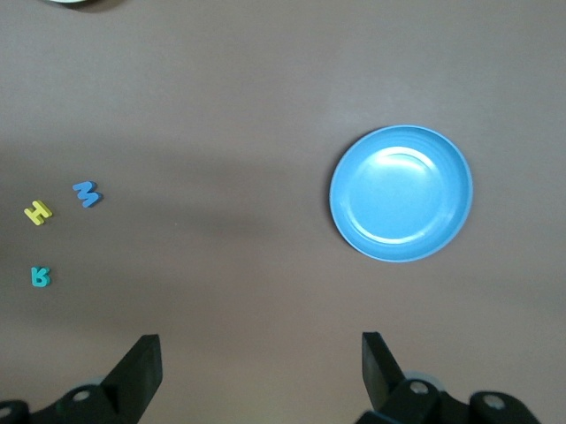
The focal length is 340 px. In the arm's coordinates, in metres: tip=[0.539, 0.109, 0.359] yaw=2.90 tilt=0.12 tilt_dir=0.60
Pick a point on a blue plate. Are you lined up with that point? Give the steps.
Blue plate: at (401, 190)
Where the gripper would land: (295, 203)
Error right in the picture ~ 0.156 m
Error up in the picture ~ 0.021 m
Picture right, in the arm's axes = (cos(yaw), sin(yaw)) = (cos(2.90), sin(2.90)) = (-0.971, 0.239)
Picture up, in the arm's axes = (-sin(yaw), cos(yaw)) = (-0.239, -0.971)
Move = error right * picture right + error up * picture up = 0.156 * (-0.971, 0.239) + 0.021 * (-0.239, -0.971) = (-0.156, 0.017) m
Goal = tip + move = (0.539, 0.109) + (-0.156, 0.017) = (0.383, 0.126) m
Distance to move = sqrt((-0.156)**2 + 0.017**2) = 0.157 m
Lined up (within 0.02 m)? 0.157 >= 0.02, so no
